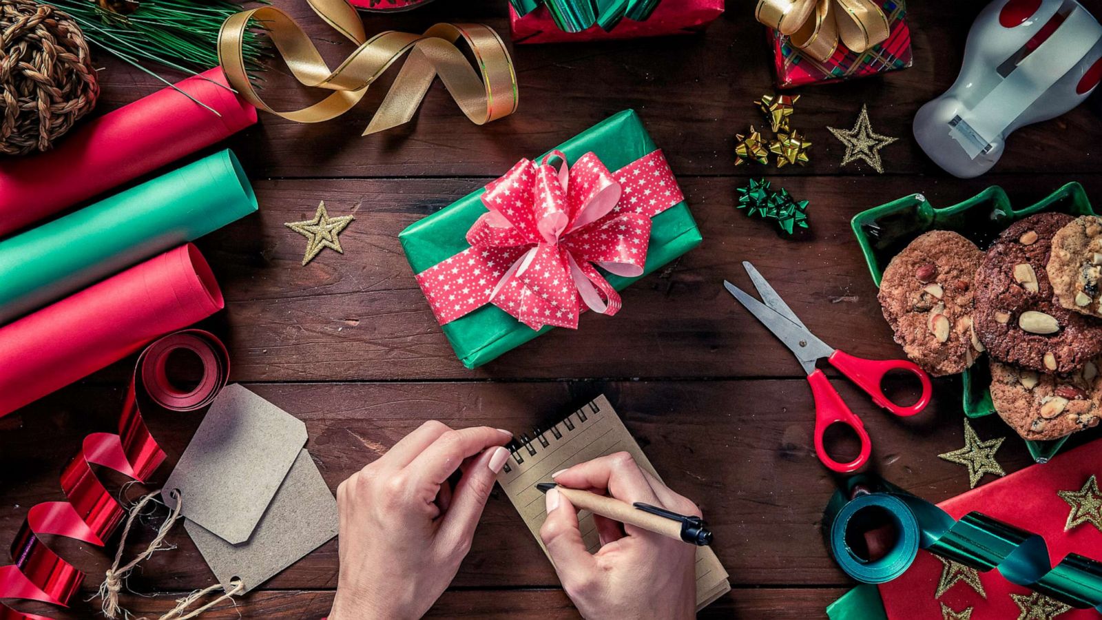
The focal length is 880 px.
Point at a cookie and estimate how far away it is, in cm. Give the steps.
Position in the image: (934, 301)
Endpoints: (929, 232), (938, 375)
Apparent size = √((938 - 929)² + (375 - 232)²) = 143 px
True size ≈ 10.4 cm
Depth = focal length × true size / apparent size = 880 × 10.4 / 143 = 64.0 cm
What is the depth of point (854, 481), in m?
0.649
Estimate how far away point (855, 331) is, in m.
0.660
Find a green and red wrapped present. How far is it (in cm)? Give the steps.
Position in the image: (550, 240)
Endpoints: (431, 306), (671, 172)
Apparent size = √((671 - 431)² + (306 - 172)²) = 275 px
True size ≈ 18.8 cm
Depth = focal length × true size / apparent size = 880 × 18.8 / 275 = 60.2 cm
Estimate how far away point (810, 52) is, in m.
0.621
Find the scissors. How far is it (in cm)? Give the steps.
Position in the image: (837, 359)
Endpoints: (743, 262), (870, 450)
Apparent size = √((870 - 743)² + (450 - 262)²) = 227 px
True size ≈ 16.8 cm
Depth = focal length × true size / apparent size = 880 × 16.8 / 227 = 65.1 cm
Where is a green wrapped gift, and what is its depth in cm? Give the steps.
Position in the image: (464, 212)
Endpoints: (442, 326), (656, 148)
Apparent size = √((656 - 442)² + (326 - 148)²) = 278 px
True size ≈ 19.5 cm
Depth = focal length × true size / apparent size = 880 × 19.5 / 278 = 61.7 cm
